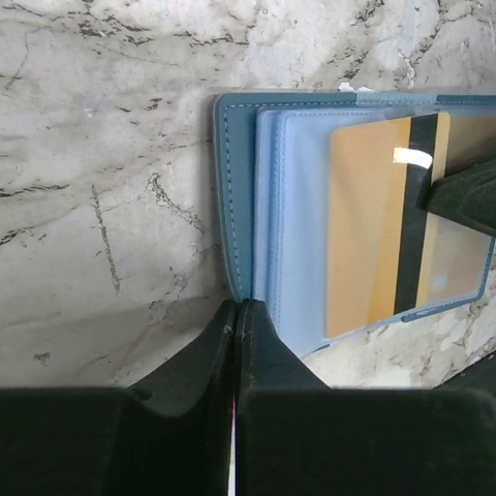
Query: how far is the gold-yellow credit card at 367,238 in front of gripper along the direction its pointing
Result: 3.3 cm.
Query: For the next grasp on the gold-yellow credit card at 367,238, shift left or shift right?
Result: Right.
